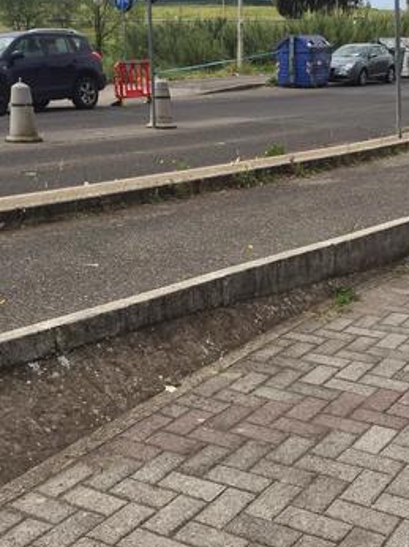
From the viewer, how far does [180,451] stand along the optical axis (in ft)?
12.4

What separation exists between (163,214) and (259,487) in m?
4.76

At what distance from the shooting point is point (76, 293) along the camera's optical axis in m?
5.37

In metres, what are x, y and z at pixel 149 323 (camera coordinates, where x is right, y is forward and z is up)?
(-0.31, 4.89, -0.28)

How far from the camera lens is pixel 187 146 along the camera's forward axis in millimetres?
13729

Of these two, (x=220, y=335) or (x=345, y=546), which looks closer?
(x=345, y=546)

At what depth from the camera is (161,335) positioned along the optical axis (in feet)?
16.1

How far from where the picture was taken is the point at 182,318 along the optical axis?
509cm

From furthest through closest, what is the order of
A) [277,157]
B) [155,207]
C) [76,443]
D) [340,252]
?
[277,157] → [155,207] → [340,252] → [76,443]

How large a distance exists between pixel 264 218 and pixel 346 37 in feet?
141

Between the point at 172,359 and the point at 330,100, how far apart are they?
21.4m

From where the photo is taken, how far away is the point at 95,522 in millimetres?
3226

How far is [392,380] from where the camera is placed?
456cm

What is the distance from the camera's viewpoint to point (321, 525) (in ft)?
10.4

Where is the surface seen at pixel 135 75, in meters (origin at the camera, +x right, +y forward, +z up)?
(-1.86, 23.74, 5.31)

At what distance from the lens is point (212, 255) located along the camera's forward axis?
6392 millimetres

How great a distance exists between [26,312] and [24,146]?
8901 mm

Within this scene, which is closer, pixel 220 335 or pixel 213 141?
pixel 220 335

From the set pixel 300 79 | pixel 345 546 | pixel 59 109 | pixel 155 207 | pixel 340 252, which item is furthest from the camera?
pixel 300 79

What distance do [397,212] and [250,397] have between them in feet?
13.3

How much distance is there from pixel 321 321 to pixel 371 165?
592 cm

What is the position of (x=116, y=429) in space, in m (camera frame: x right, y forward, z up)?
(-0.41, 4.03, -0.72)
